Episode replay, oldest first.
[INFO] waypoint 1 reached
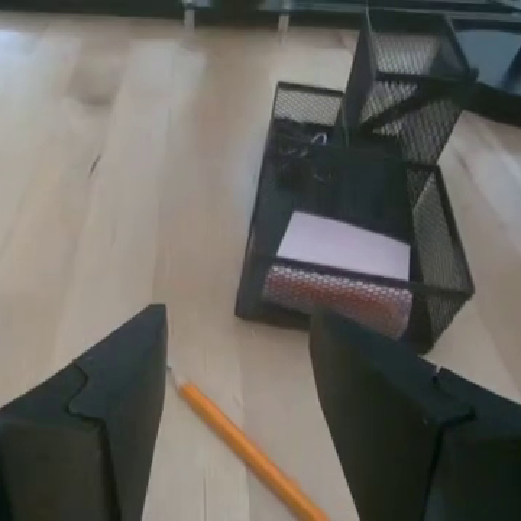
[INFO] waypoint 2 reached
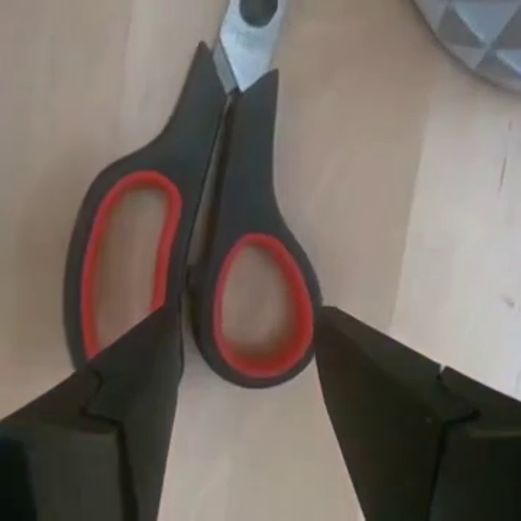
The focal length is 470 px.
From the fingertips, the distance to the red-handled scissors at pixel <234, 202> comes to 0.040 meters.
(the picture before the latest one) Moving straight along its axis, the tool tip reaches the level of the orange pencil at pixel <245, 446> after 0.067 meters.
